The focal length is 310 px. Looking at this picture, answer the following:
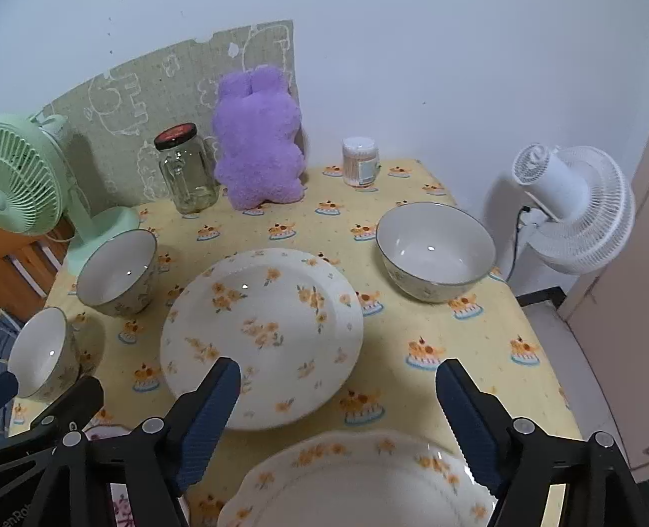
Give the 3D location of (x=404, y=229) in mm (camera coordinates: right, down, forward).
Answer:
(88, -38, 331)

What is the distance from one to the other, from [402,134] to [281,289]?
382mm

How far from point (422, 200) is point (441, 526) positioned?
42.2cm

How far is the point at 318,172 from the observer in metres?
0.530

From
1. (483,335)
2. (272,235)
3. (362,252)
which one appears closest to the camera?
(483,335)

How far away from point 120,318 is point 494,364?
44.7cm

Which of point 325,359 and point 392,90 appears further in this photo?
point 392,90

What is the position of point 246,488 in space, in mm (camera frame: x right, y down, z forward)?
(-59, 161, 174)

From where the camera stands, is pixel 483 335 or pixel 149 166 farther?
pixel 149 166

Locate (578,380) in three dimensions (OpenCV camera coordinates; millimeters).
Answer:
(995, 443, 834)

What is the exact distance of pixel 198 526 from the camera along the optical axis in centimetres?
17.2

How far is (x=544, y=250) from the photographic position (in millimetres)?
505

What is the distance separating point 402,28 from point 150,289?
0.531 m

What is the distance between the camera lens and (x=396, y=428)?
0.230 meters

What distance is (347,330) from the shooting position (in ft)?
0.884

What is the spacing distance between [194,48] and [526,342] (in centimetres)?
60.4

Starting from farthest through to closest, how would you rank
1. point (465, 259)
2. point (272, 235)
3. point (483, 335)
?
point (272, 235) → point (465, 259) → point (483, 335)

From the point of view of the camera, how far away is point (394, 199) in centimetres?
45.7

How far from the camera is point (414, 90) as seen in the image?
0.468 meters

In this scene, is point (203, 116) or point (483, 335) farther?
point (203, 116)

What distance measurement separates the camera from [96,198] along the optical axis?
1.630ft

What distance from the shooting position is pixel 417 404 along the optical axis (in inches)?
9.61

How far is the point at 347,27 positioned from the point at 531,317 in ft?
4.029
